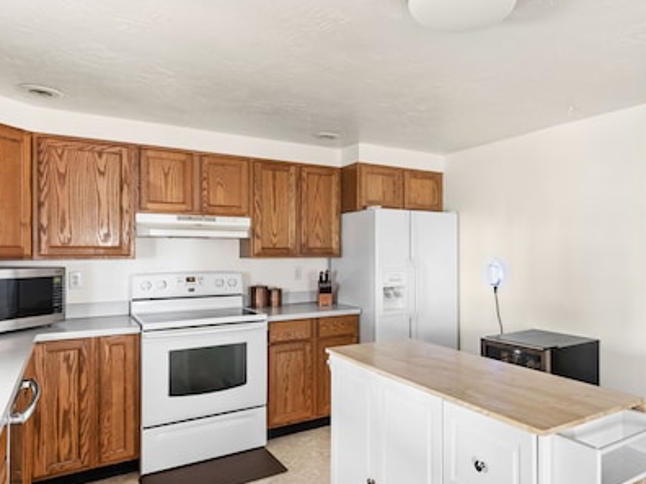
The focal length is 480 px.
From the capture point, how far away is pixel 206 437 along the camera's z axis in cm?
338

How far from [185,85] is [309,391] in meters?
2.35

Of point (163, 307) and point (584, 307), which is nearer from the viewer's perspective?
point (584, 307)

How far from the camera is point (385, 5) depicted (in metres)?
1.82

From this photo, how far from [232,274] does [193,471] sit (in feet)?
4.79

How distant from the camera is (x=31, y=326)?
3186 millimetres

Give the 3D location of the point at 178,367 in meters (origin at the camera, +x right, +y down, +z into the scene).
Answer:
(-0.92, 0.83, 3.35)

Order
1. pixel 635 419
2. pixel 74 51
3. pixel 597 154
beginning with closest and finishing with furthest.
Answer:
pixel 635 419 → pixel 74 51 → pixel 597 154

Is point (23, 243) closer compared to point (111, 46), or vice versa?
point (111, 46)

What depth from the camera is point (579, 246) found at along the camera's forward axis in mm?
3102

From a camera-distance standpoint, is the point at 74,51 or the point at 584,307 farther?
the point at 584,307

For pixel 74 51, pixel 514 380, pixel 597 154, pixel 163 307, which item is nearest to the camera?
pixel 514 380

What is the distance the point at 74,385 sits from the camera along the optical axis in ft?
10.3

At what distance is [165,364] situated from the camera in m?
3.29

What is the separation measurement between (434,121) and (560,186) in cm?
102

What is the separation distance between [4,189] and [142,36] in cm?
137

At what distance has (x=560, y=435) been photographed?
121 centimetres

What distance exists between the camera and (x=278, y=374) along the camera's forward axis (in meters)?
3.70

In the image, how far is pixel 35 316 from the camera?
319cm

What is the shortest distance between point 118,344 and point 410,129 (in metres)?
2.47

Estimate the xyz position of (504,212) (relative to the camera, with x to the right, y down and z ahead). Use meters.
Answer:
(1.49, -0.24, 3.74)

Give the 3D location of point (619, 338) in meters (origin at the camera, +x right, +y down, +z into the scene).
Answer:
(1.90, 0.62, 2.82)

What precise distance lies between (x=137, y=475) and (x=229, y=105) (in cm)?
244
